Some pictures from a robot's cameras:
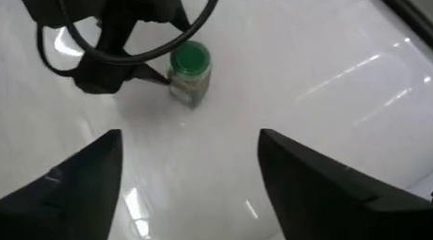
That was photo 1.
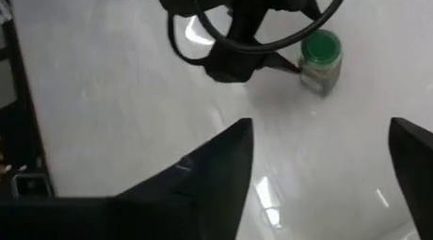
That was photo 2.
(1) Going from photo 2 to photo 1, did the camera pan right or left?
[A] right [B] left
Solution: [A]
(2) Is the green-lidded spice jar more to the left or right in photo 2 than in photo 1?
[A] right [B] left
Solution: [A]
